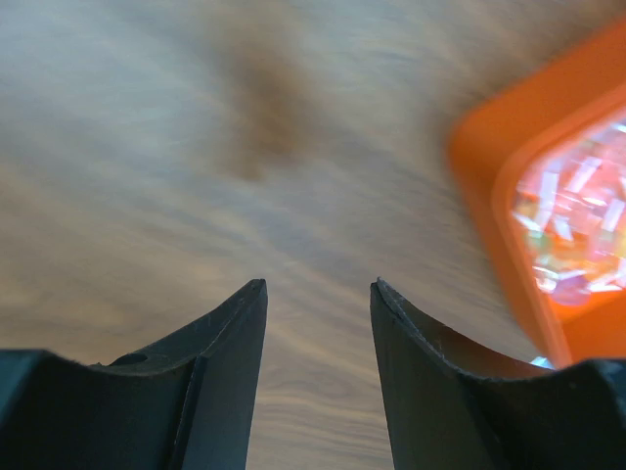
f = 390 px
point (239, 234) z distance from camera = 0.203 meters.
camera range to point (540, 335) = 0.218 meters.
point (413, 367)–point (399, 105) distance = 0.131 meters.
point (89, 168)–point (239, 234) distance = 0.075 meters.
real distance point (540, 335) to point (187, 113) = 0.220 meters.
